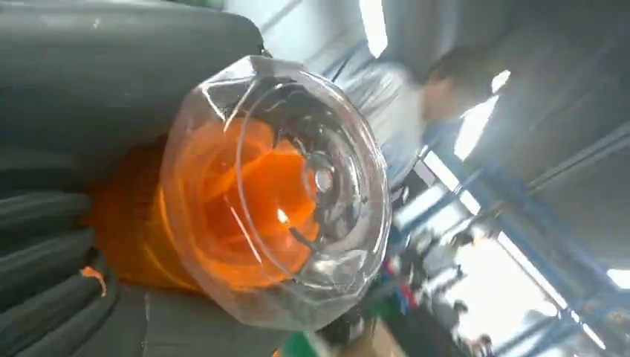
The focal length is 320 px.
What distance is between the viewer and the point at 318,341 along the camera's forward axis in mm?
796
